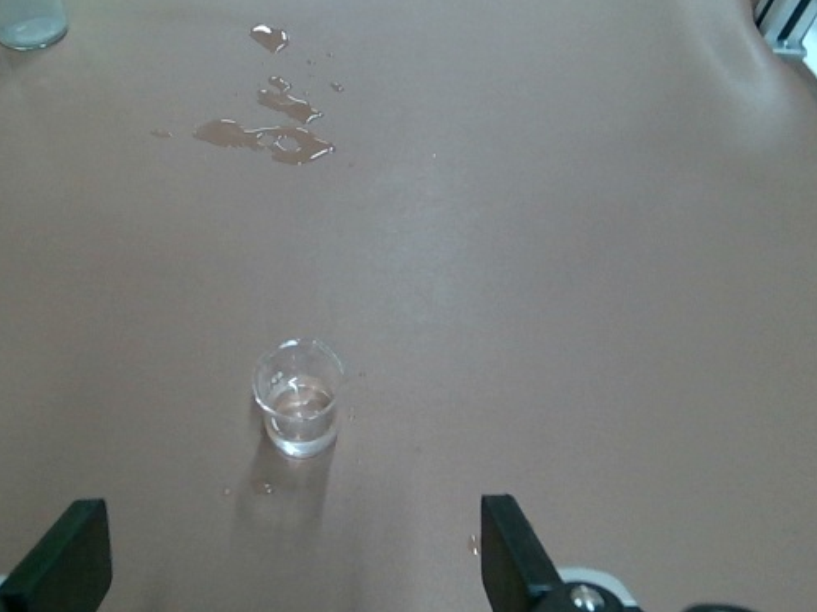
The left-right offset of the cup at (297,378) with respect to the end effector is 1.4 centimetres left.
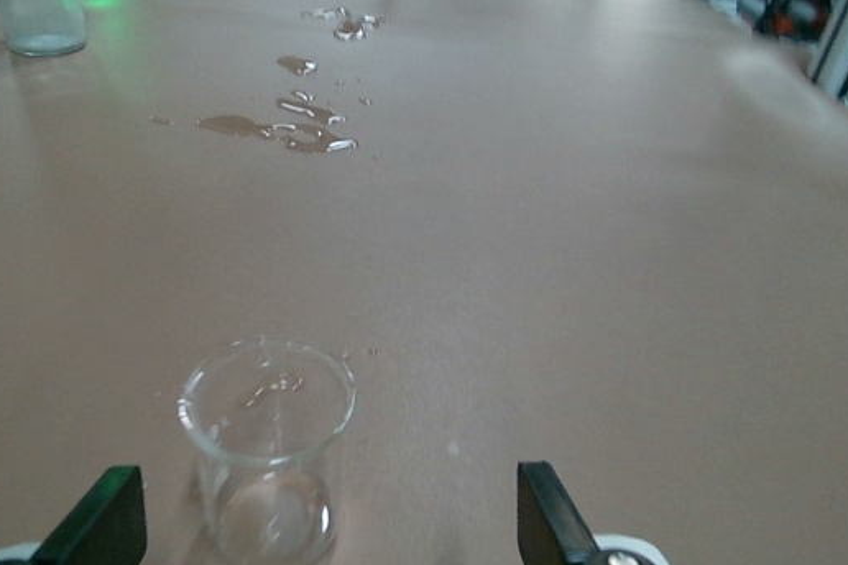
The left-right offset of the cup at (267,404) with respect to the end effector is 3.2 centimetres left.
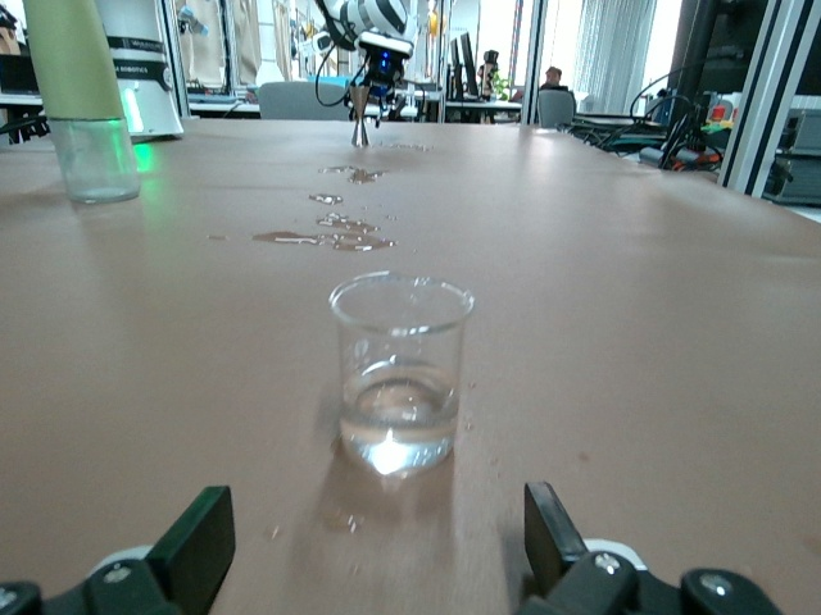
The left-right offset of the cup at (400,323) with respect to the end effector is 0.5 centimetres right.
